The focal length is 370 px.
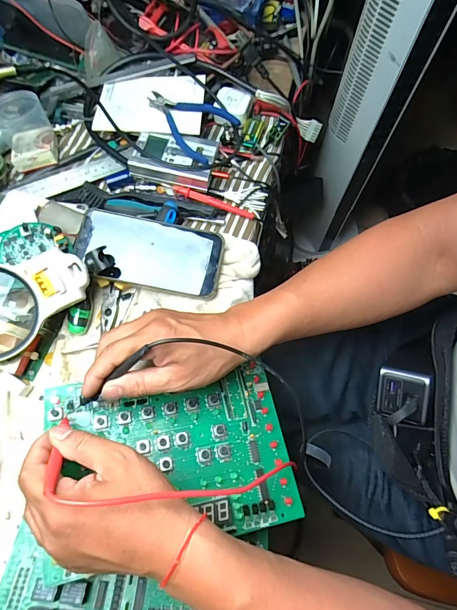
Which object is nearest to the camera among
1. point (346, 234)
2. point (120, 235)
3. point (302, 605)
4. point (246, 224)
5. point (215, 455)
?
point (302, 605)

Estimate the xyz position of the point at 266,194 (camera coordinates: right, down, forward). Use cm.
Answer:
(5.0, -14.7, 49.5)

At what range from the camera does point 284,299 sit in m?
0.35

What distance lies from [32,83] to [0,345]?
36.7 cm

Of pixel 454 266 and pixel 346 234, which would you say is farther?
pixel 346 234

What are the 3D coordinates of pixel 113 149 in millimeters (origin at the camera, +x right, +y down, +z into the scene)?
(-155, -209, 499)

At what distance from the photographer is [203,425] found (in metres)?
0.36

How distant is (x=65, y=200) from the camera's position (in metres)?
0.48

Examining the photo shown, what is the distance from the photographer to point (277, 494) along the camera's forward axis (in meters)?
0.34

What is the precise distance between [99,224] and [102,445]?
0.25 m

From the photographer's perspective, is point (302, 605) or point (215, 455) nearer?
point (302, 605)

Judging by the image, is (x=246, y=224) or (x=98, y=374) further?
(x=246, y=224)

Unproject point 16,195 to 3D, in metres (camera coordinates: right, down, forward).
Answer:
(-0.254, -0.132, 0.447)

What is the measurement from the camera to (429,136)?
4.294ft

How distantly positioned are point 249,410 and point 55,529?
19.2 centimetres

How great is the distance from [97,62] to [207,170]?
0.22 meters

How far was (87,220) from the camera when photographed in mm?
424

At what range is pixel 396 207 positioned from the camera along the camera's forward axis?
1137 mm

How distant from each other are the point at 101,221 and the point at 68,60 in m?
0.28

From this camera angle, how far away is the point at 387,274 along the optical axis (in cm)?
35.1

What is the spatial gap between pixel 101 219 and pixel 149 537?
0.32 metres

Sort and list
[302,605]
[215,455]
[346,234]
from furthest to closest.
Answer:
[346,234], [215,455], [302,605]

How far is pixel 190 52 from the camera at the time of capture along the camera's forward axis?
0.49m
